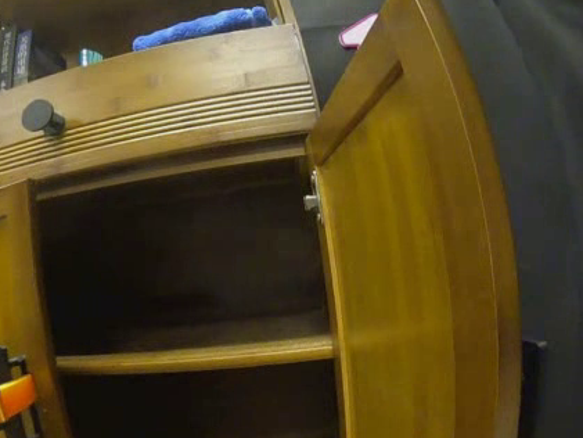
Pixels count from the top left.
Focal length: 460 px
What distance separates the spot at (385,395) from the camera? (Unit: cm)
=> 28cm or so.
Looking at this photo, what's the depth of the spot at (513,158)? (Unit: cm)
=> The camera is 95cm from the spot at (513,158).
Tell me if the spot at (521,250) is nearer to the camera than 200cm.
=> yes
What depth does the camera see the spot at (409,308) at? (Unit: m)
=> I'd estimate 0.23m.
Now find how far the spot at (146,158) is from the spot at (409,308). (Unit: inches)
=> 13in or so.
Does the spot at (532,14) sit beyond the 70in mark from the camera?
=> no
